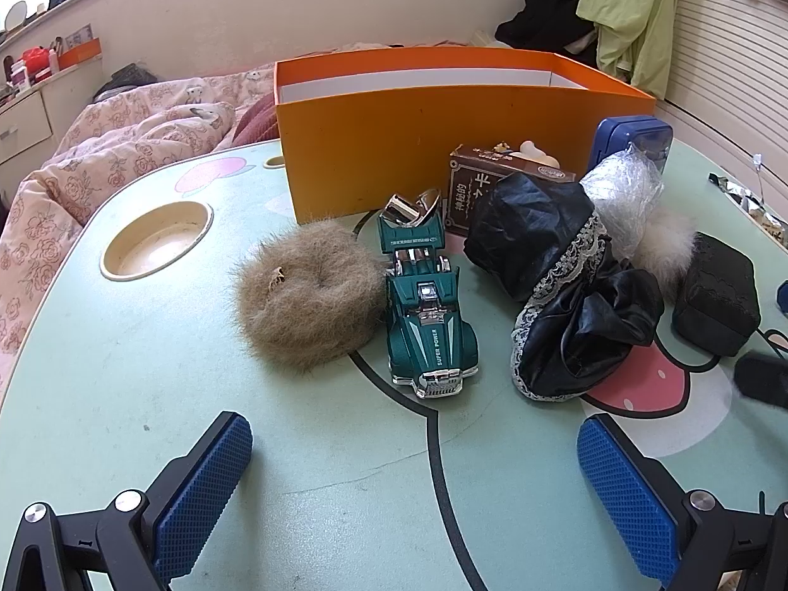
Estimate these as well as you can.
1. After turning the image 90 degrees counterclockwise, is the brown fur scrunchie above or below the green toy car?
below
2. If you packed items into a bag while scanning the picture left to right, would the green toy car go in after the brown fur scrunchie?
yes
